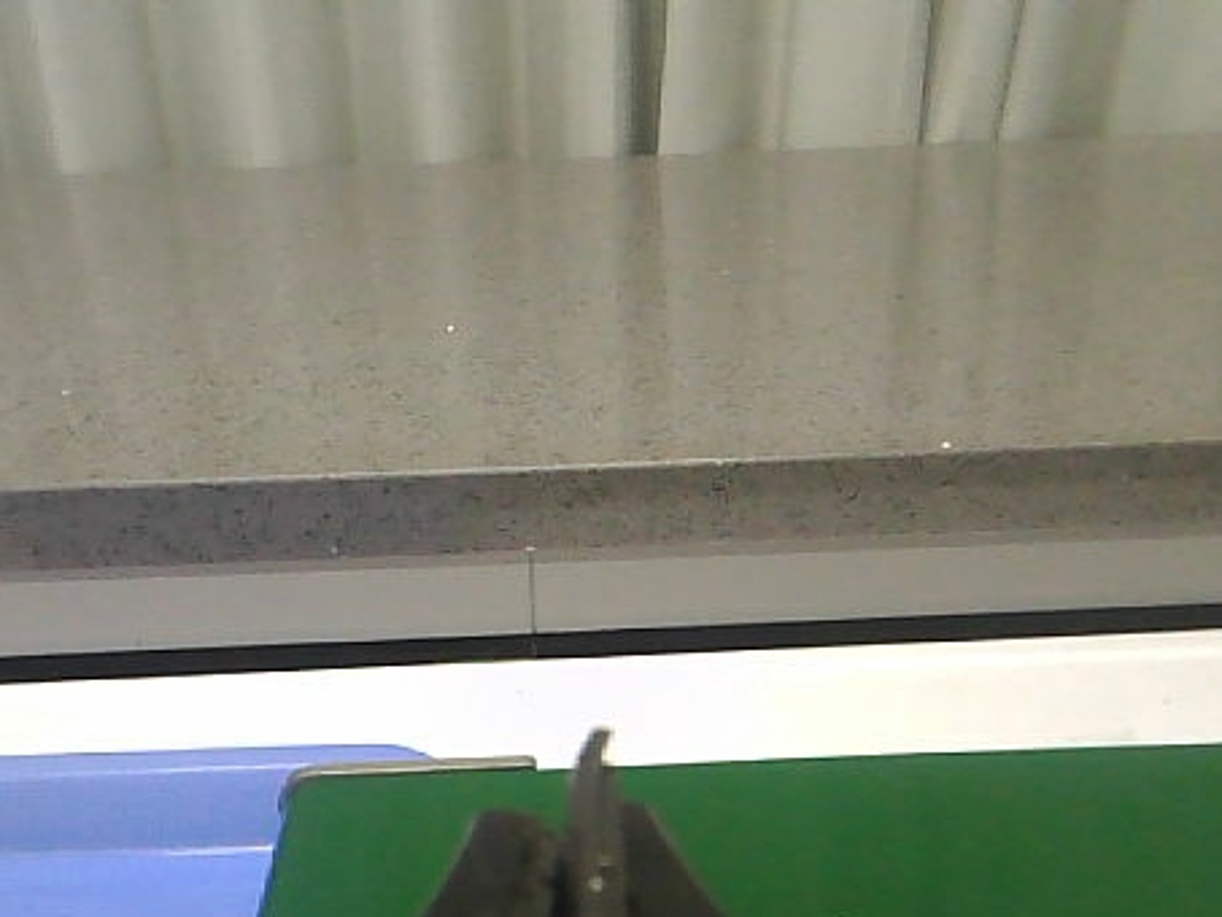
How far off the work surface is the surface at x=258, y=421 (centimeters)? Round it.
9
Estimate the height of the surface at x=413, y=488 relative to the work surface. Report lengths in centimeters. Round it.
9
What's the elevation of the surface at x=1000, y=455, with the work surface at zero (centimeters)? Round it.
9
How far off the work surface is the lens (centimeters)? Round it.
34
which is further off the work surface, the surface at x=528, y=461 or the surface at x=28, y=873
surface at x=528, y=461
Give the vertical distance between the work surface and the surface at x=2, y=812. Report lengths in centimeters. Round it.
2
